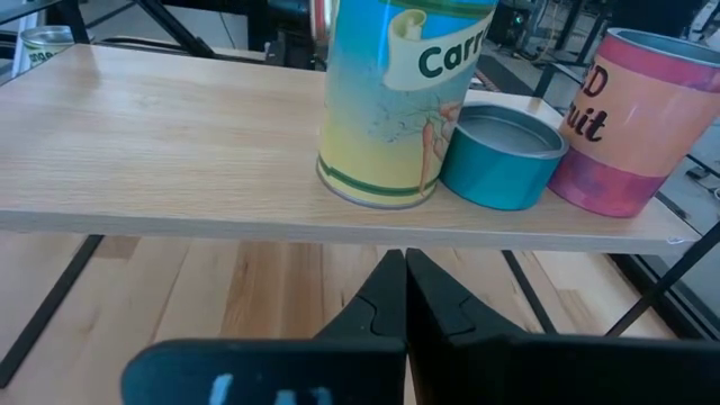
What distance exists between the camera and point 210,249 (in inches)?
13.26

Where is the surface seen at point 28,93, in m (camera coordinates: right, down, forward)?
(-0.202, -0.067, 0.216)

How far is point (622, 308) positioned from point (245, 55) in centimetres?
74.0

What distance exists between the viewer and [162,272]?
30.7cm

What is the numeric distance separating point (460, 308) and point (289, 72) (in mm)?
280

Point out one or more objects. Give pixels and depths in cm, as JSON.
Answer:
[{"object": "tall yellow-blue can", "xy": [394, 102], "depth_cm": 15.5}, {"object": "low teal tin", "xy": [501, 152], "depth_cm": 17.7}, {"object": "pink can", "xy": [636, 117], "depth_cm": 18.0}]

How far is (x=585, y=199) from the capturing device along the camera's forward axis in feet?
0.674

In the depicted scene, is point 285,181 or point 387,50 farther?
point 285,181

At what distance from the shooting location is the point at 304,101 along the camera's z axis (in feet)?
0.856

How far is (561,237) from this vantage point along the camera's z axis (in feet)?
0.609

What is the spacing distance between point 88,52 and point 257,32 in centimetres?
82.6

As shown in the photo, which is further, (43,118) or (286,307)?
(286,307)

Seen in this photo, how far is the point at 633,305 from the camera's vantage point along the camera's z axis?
0.341m

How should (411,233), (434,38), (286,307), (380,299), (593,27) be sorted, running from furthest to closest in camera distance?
1. (593,27)
2. (286,307)
3. (411,233)
4. (434,38)
5. (380,299)

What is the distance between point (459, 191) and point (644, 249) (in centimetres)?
10.4

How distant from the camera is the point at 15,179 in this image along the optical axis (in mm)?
159

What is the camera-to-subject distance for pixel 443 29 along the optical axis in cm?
13.4

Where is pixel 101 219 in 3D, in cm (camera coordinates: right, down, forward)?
(-11.0, 0.6, 15.1)
